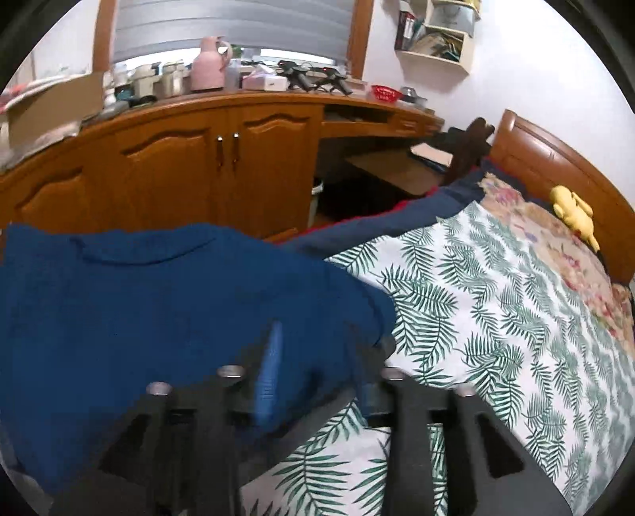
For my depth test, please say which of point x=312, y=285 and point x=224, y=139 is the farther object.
point x=224, y=139
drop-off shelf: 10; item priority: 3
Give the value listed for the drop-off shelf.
The drop-off shelf value is 10.
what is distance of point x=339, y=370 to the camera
0.161 m
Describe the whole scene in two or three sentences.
A gripper is in a bedroom, holding blue fabric over a bed with leaf-patterned bedding and a wooden headboard. Behind it, a wooden cabinet with a cluttered top runs beneath a window with a closed blind. A yellow plush toy rests near the headboard, and small shelves hang on the white wall.
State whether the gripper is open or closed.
The gripper is partly open, with a gap between its two fingers.
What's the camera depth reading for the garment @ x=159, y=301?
0.164 m
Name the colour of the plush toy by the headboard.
The plush toy is yellow.
